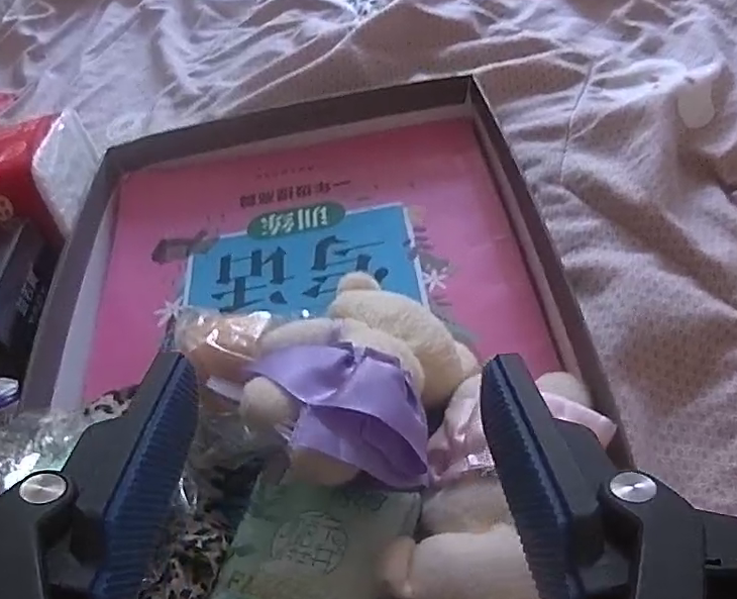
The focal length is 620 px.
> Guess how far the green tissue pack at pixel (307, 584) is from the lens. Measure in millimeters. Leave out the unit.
176
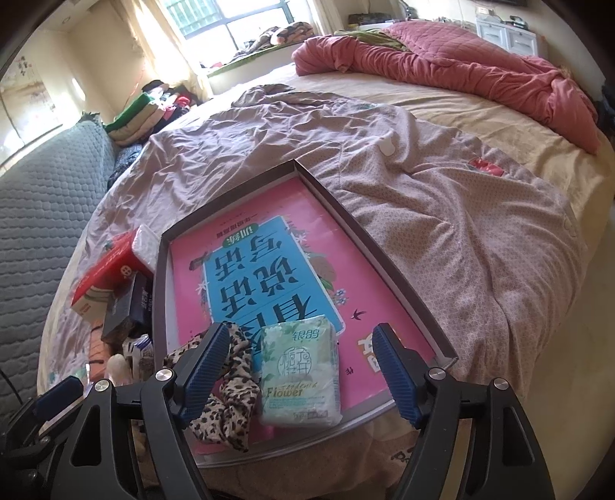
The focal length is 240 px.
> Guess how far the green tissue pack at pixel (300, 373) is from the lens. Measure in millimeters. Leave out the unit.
143
